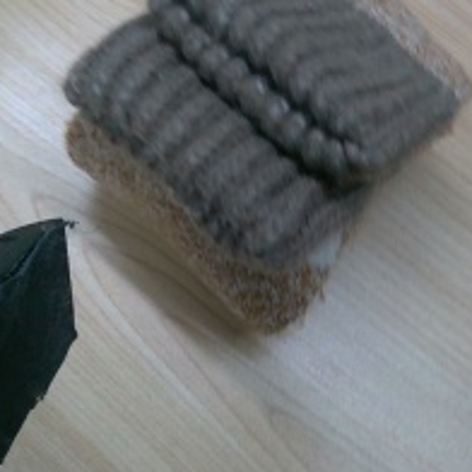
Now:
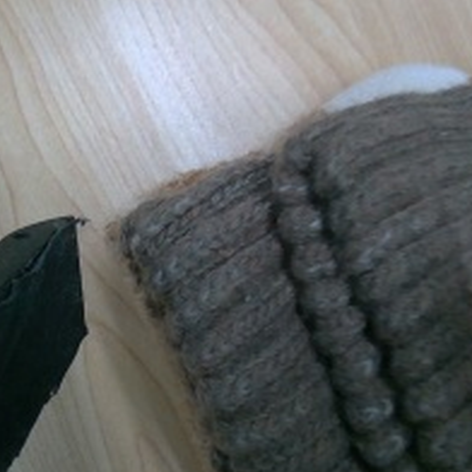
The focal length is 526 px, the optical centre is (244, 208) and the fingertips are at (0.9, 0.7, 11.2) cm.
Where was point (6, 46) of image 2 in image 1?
out of view
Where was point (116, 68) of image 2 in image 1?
[36, 67]
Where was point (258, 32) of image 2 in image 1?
[131, 5]
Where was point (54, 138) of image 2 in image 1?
[8, 130]
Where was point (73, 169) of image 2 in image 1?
[30, 145]
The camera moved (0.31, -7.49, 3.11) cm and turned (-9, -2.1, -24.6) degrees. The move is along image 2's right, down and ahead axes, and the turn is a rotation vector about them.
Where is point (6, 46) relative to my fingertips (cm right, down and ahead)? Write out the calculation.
Same point in image 1: out of view, so can't triangulate
Estimated depth ≈ 17.2 cm
Right of the camera = (x - centre x) × depth / focal length = (6 - 244) × 17.2 / 526 = -7.8 cm
Down from the camera = (y - centre y) × depth / focal length = (46 - 208) × 17.2 / 526 = -5.3 cm
Offset = (right, down, depth) - fingertips = (-7.8, -5.3, 17.2) - (0.9, 0.7, 11.2) = (-8.7, -6.0, 6.0) cm
Is that point where the fingertips would close? no
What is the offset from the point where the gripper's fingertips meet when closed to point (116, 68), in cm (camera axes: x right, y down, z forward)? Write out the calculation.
Same point in image 1: (36, 67)
Lens distortion: small
Without the rotation = (36, 67) rotated by (9, 2.1, 24.6) degrees = (144, -98)
Parallax in y = -98 - 68 = -166 px
Pixels from centre = -98 - 208 = -306 px
Depth = (focal length × move down - pixels from centre × move ahead) / parallax = (526 × (-7.49) - (-306) × 3.11) / (-166) = (-3939.74 - (-951.66)) / (-166) = -2988.08 / (-166) = 18.0 cm
Right of the camera = (x - centre x) × depth / focal length = (116 - 244) × 18.0 / 526 = -4.4 cm
Down from the camera = (y - centre y) × depth / focal length = (68 - 208) × 18.0 / 526 = -4.8 cm
Offset = (right, down, depth) - fingertips = (-4.4, -4.8, 18.0) - (0.9, 0.7, 11.2) = (-5.3, -5.5, 6.8) cm
Is that point where the fingertips would close? no
